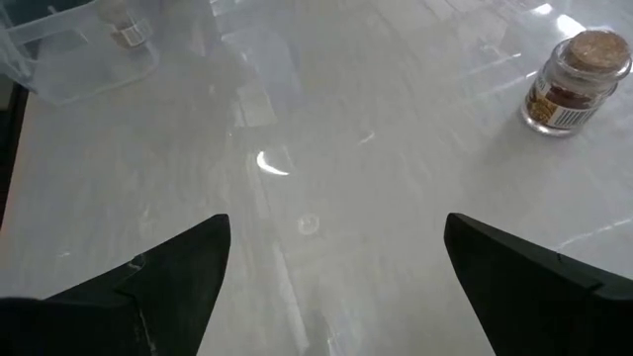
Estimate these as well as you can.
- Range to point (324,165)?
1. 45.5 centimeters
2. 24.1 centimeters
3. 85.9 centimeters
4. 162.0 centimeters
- 2
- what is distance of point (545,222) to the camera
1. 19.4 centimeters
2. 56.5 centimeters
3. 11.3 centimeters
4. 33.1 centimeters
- 1
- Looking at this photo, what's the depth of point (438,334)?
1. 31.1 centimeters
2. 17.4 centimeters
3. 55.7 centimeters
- 2
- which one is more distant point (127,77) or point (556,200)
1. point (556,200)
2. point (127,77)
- 2
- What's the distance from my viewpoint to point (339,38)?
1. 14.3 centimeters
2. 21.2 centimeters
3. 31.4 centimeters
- 3
